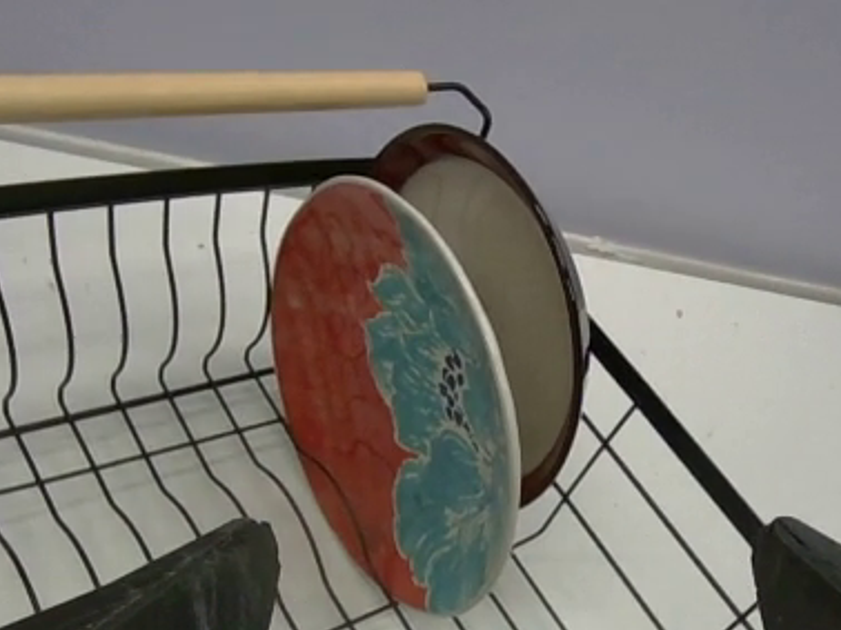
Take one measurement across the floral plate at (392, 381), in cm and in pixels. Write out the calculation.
Real size ≈ 20.6 cm
Edge pixels: (325, 184), (466, 606)
Apparent size = √((466 − 325)² + (606 − 184)²) = 445 px
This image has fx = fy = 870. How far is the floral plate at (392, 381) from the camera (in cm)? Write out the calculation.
Depth = focal length × real size / apparent size = 870 × 20.6 / 445 = 40.3 cm
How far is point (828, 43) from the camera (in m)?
0.669
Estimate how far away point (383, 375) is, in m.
0.428
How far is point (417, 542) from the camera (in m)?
0.426
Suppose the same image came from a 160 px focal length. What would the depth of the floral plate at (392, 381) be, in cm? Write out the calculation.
Depth = focal length × real size / apparent size = 160 × 20.6 / 445 = 7.4 cm
